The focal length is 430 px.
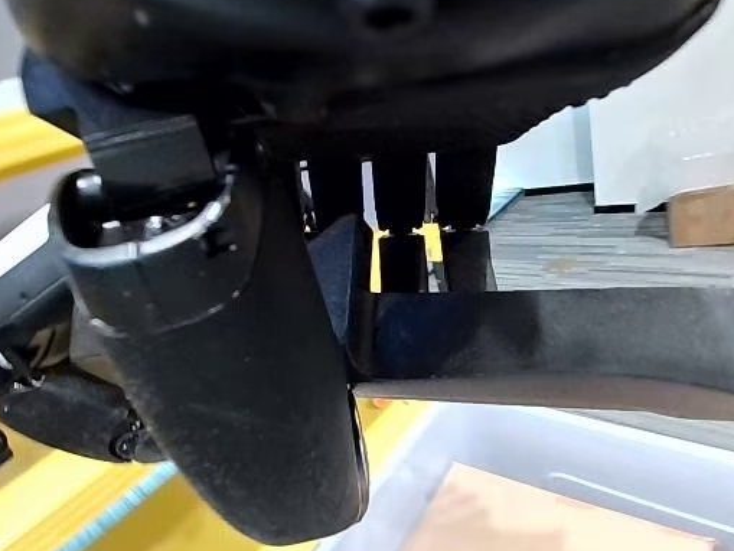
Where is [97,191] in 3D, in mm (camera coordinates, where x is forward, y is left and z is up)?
(61, 39, 12)

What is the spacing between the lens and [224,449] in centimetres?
7.6

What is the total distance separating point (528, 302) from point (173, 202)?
82 mm

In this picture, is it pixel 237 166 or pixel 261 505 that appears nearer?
pixel 237 166

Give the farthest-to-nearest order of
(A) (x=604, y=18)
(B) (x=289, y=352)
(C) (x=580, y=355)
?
(C) (x=580, y=355), (B) (x=289, y=352), (A) (x=604, y=18)

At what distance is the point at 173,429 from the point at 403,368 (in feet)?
0.164

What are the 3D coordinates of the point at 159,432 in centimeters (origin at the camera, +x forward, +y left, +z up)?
(7.4, 3.6, -2.7)

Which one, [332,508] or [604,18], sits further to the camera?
[332,508]

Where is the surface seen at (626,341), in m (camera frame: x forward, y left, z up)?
(0.095, -0.055, -0.014)

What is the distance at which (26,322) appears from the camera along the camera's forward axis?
0.194 m

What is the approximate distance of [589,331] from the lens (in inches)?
3.86

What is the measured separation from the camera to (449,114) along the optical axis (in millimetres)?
68

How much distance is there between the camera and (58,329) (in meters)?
0.202

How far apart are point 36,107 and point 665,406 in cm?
12.5

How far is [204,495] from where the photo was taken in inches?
3.23

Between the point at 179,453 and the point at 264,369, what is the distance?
2.3cm

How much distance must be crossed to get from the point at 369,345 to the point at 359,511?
37 millimetres

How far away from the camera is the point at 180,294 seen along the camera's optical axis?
2.37 inches

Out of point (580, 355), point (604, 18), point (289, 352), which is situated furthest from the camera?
point (580, 355)

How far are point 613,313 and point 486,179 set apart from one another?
0.052 metres

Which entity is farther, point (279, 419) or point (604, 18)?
point (279, 419)

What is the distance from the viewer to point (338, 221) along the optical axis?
5.00 inches

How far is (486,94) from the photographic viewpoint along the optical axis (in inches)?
2.41
